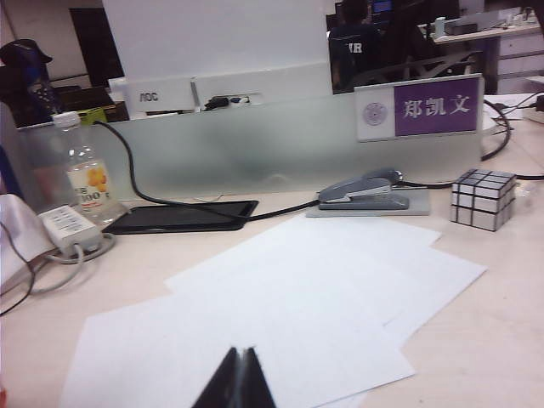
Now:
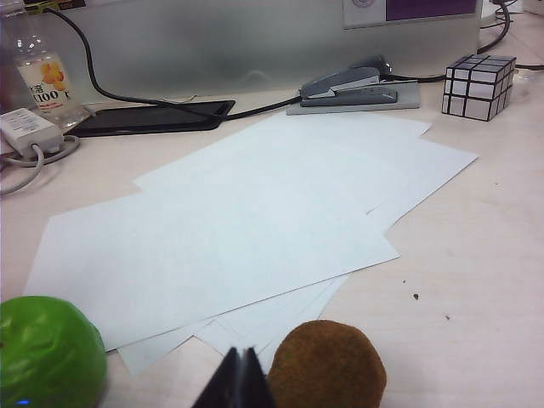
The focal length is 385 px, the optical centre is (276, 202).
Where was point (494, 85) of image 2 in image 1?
[497, 200]
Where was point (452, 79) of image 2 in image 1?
[458, 193]
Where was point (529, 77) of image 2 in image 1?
[530, 190]
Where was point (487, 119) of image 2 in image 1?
[493, 229]
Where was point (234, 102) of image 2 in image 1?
[257, 202]
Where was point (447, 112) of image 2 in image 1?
[456, 221]
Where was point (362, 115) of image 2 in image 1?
[376, 220]
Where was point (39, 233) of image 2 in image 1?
[76, 334]
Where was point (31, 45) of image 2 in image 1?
[81, 153]
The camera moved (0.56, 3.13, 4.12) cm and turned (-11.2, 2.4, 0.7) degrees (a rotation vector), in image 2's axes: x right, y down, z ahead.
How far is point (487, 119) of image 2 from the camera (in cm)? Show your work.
Same point in image 1: (493, 229)
Lens distortion: small
With the camera's turn undone = (493, 229) rotated by (11.2, -2.4, -0.7) degrees = (473, 151)
Shift in y = 151 - 119 = 32 px
Pixels from centre = 151 - 202 = -51 px
Depth = (focal length * move down - pixels from centre * move ahead) / shift = (385 * 3.13 - (-51) * 4.12) / 32 = (1205.05 - (-210.12)) / 32 = 1415.17 / 32 = 44.2 cm
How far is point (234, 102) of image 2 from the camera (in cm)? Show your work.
Same point in image 1: (257, 202)
Lens distortion: small
With the camera's turn undone = (257, 202) rotated by (11.2, -2.4, -0.7) degrees = (240, 126)
Shift in y = 126 - 102 = 24 px
Pixels from centre = 126 - 202 = -76 px
Depth = (focal length * move down - pixels from centre * move ahead) / shift = (385 * 3.13 - (-76) * 4.12) / 24 = (1205.05 - (-313.12)) / 24 = 1518.17 / 24 = 63.3 cm
